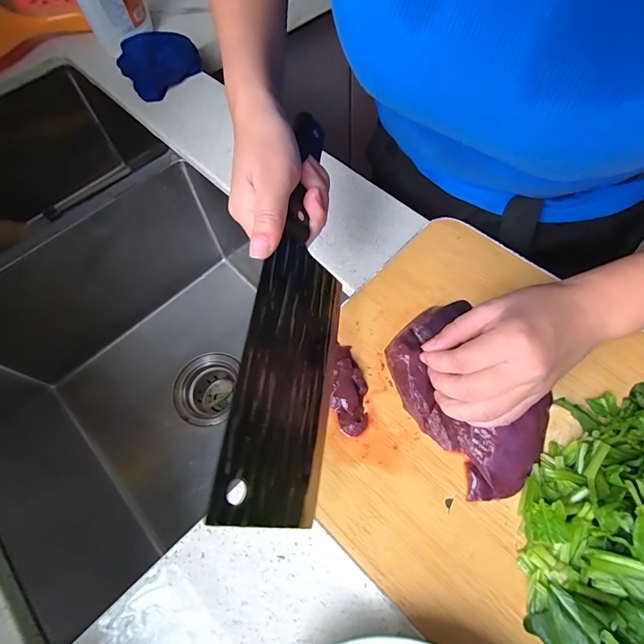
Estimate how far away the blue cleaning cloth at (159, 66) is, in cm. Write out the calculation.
Opposite edges: (134, 89), (195, 45)
Physical size ≈ 10.5 cm
Size in pixels = √((195 - 134)² + (89 - 45)²) = 75 px
Focal length ≈ 380 px
Depth = focal length × physical size / size in pixels = 380 × 10.5 / 75 = 53.2 cm
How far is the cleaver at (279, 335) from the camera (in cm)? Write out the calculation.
Opposite edges: (303, 186), (236, 527)
Physical size ≈ 24.3 cm
Size in pixels = √((303 - 236)² + (527 - 186)²) = 348 px
Depth = focal length × physical size / size in pixels = 380 × 24.3 / 348 = 26.5 cm
